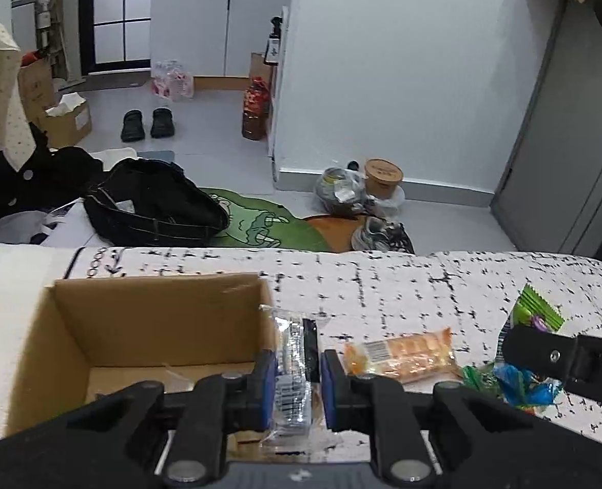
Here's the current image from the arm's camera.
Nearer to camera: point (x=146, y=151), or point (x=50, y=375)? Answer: point (x=50, y=375)
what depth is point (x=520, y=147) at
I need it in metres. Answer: 1.30
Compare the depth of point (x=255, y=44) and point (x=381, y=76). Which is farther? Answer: point (x=255, y=44)
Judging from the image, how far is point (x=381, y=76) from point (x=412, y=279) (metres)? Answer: 1.00
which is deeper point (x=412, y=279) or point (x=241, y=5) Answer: point (x=241, y=5)
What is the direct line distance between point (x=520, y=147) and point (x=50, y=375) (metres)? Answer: 1.58
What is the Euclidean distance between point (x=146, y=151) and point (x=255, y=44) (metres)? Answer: 1.07
